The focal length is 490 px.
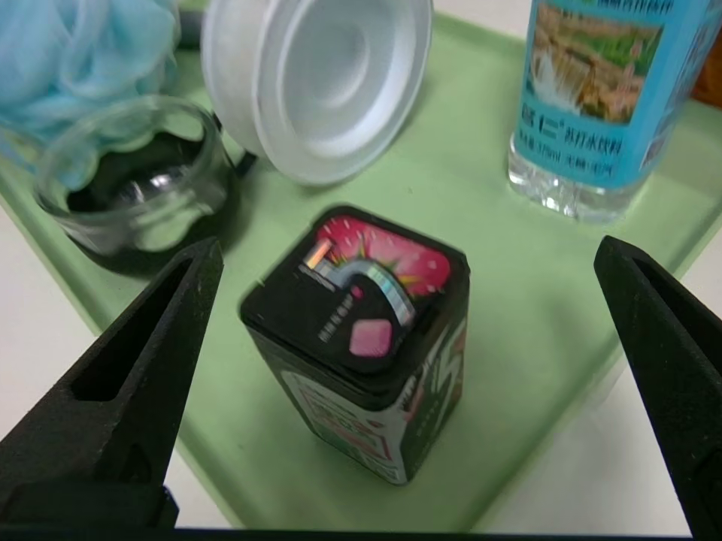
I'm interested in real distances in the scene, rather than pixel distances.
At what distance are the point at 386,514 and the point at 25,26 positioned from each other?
0.265 m

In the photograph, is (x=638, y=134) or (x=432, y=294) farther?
(x=638, y=134)

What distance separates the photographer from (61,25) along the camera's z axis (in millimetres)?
236

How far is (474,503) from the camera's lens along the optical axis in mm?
154

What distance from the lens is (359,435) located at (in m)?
0.129

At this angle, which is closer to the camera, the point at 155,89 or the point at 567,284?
the point at 567,284

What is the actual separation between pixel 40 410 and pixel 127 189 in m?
0.183

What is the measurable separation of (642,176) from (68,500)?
21.3cm

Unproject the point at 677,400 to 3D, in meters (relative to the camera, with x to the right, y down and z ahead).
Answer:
(0.059, 0.024, 0.090)

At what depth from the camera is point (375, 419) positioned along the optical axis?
0.357ft

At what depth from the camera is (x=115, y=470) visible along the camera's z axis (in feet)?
0.234

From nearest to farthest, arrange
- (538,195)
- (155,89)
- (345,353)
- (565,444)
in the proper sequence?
1. (345,353)
2. (565,444)
3. (538,195)
4. (155,89)

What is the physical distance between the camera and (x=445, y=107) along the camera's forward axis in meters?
0.287

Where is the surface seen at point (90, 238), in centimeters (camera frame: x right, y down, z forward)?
(-10.7, -1.3, 19.4)

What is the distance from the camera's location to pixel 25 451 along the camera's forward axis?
0.067m

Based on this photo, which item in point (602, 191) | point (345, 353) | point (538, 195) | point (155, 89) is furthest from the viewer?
point (155, 89)

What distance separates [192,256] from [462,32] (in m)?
0.279

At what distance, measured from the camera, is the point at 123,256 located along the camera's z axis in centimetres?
20.2

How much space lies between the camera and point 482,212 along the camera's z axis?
0.767ft

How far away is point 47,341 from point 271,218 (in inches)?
4.40

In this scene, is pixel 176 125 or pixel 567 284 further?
pixel 176 125

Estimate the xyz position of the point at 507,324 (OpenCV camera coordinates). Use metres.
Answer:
(0.058, 0.021, 0.195)

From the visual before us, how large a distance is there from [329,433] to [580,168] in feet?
0.457
